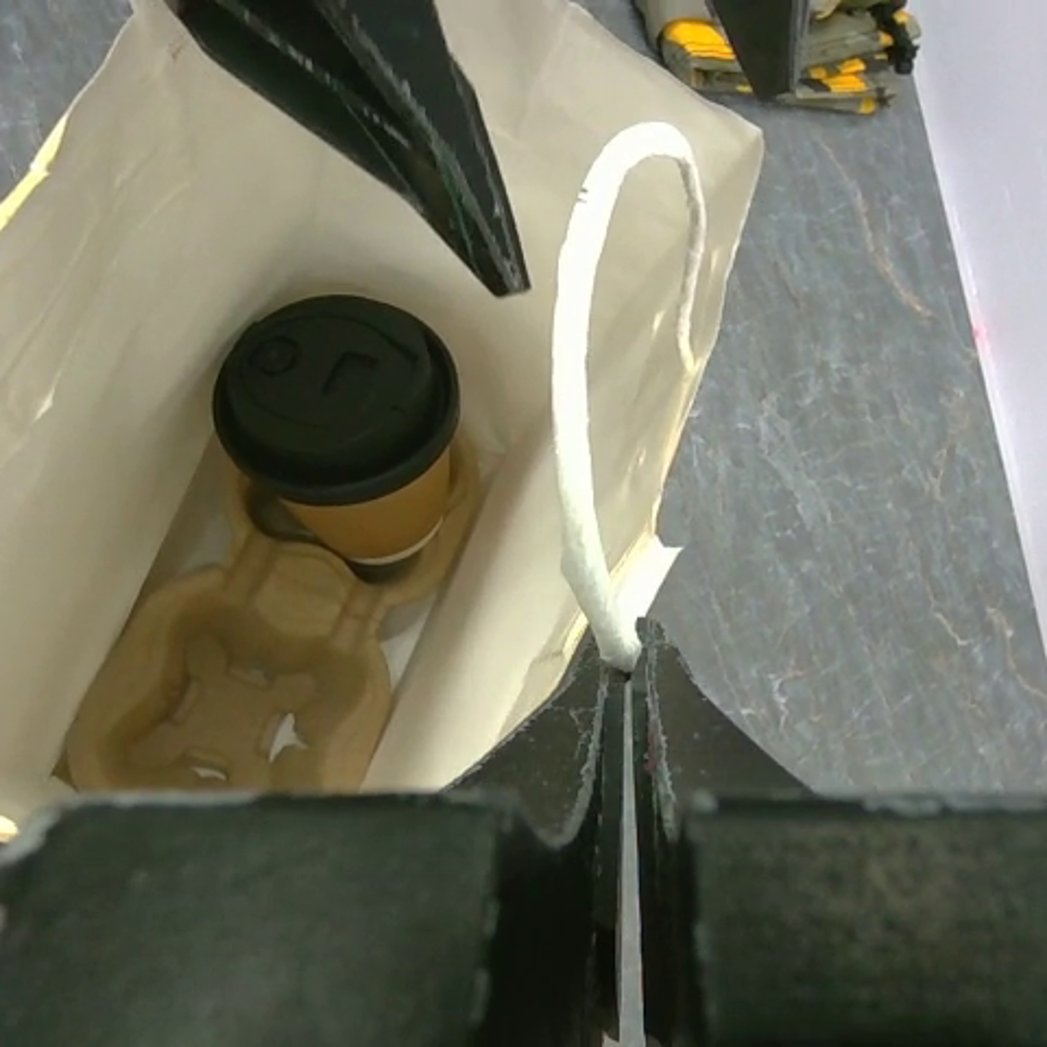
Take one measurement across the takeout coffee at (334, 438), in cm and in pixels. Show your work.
Actual size ~ 7.9 cm
Endpoints: (282, 497), (430, 331)
Apparent size = sqrt((430 - 282)**2 + (497 - 331)**2) = 222 px
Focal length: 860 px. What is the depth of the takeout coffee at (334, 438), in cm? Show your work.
Distance from the camera = focal length * actual size / apparent size = 860 * 7.9 / 222 = 30.6 cm
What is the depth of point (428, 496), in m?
0.34
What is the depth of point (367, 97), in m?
0.16
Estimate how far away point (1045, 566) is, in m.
0.73
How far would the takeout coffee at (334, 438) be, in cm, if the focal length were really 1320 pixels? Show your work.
Distance from the camera = focal length * actual size / apparent size = 1320 * 7.9 / 222 = 47.0 cm
